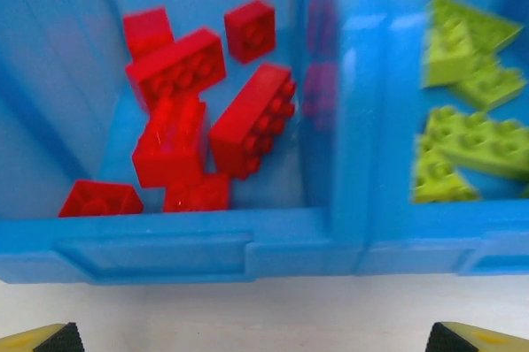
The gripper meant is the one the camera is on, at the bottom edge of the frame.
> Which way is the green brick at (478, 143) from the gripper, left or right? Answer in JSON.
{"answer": "right"}
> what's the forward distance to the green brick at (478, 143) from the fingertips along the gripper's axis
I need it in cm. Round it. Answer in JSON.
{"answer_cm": 12}
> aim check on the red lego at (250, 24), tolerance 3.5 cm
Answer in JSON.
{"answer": false}
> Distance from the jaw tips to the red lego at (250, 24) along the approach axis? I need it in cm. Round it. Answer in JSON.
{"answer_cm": 20}
